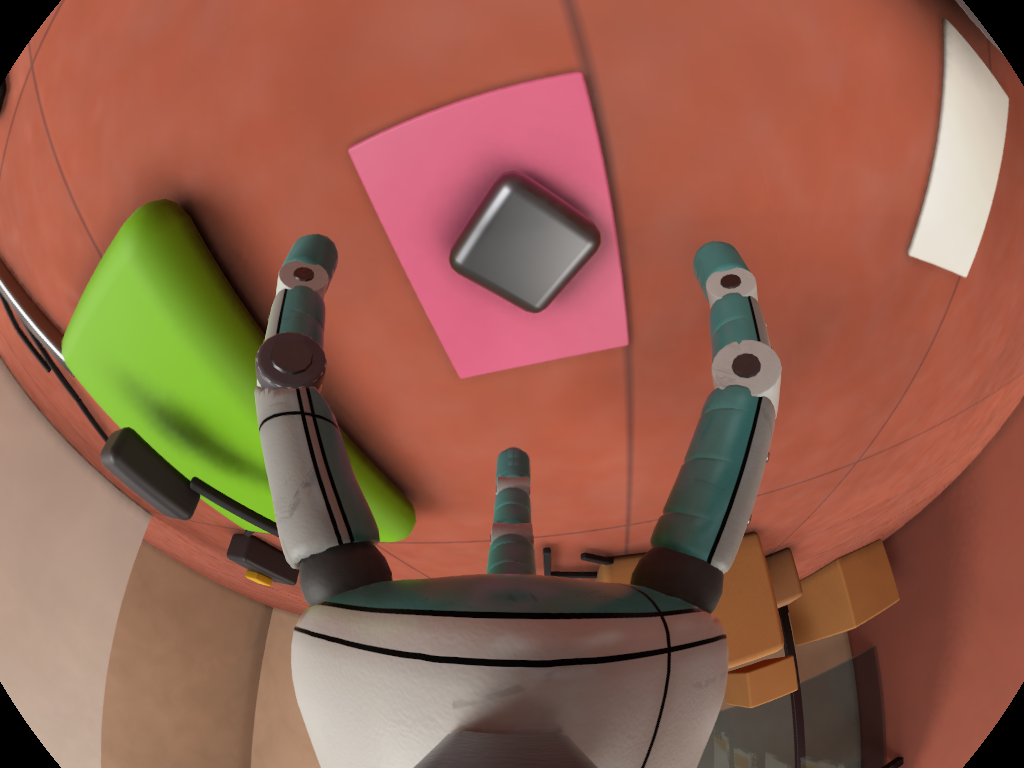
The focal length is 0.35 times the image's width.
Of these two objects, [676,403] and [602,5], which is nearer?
[602,5]

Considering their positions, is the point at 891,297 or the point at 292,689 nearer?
the point at 891,297

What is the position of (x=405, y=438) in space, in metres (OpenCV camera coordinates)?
(-0.080, 0.041, 0.259)

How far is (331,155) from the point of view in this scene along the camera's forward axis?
11.9 centimetres

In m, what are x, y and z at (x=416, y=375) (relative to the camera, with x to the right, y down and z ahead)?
(-0.058, -0.005, 0.212)

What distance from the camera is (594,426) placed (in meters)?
0.24

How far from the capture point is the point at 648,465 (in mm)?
283

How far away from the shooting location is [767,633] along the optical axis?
0.31 metres

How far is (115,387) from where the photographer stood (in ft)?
0.51

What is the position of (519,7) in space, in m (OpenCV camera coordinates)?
(0.003, -0.139, 0.079)

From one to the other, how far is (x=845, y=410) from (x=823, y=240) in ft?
0.68

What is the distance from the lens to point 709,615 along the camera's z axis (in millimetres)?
38

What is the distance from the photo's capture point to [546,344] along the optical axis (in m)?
0.19

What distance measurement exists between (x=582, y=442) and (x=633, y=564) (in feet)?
0.98

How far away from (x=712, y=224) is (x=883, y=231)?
5.38 inches

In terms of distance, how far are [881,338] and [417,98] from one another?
0.35 metres

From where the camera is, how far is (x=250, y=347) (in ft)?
0.53

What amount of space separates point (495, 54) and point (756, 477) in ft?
0.51

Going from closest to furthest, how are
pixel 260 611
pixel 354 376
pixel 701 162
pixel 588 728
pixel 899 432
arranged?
pixel 588 728, pixel 701 162, pixel 354 376, pixel 899 432, pixel 260 611

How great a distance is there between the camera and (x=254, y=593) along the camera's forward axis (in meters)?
1.57

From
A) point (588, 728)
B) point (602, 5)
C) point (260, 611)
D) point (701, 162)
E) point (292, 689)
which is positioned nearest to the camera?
point (588, 728)

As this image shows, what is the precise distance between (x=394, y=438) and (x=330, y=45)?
9.86 inches

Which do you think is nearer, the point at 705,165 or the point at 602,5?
the point at 602,5
